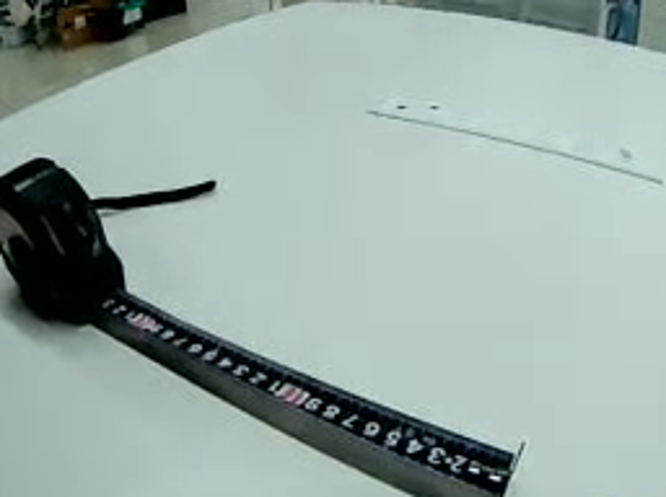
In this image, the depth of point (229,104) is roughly 23.3 inches.
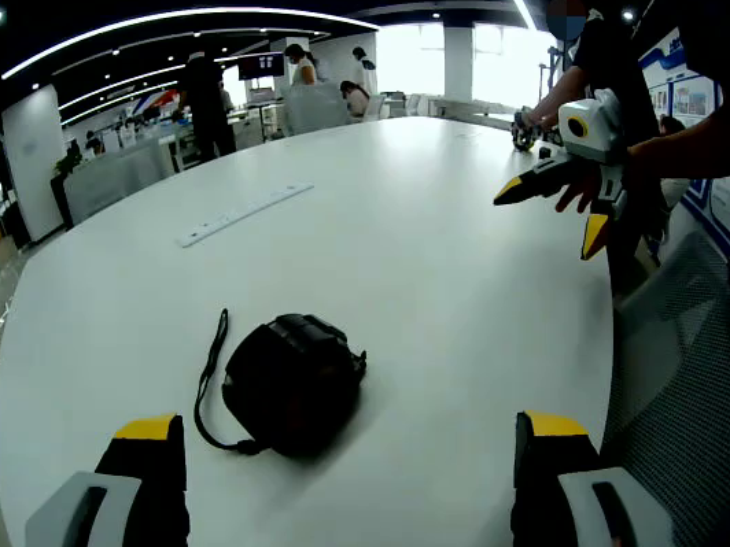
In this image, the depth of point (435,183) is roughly 23.0 inches.
